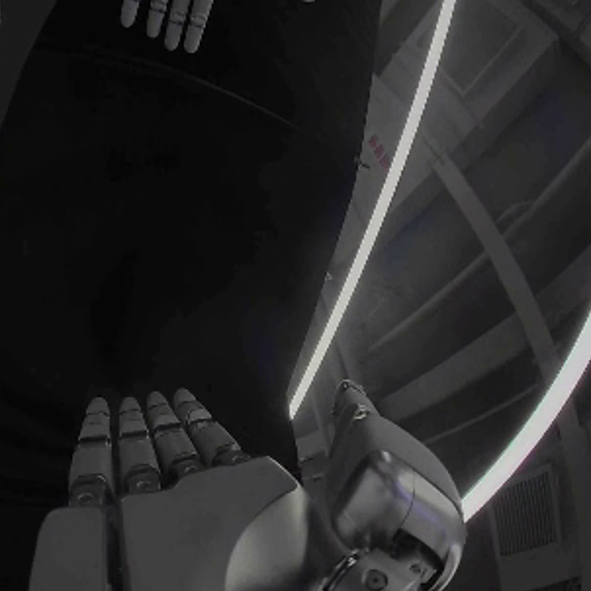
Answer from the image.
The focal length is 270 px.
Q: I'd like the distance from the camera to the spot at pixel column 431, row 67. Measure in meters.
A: 1.35 m
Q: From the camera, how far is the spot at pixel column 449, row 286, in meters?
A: 2.16 m
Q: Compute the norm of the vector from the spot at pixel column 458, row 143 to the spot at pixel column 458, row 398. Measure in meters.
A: 1.81 m
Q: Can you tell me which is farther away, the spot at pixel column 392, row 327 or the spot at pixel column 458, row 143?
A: the spot at pixel column 392, row 327
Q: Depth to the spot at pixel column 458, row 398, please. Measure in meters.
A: 2.27 m
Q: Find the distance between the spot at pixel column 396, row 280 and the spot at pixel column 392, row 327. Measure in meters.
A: 0.36 m
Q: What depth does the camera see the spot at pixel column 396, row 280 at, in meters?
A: 2.46 m
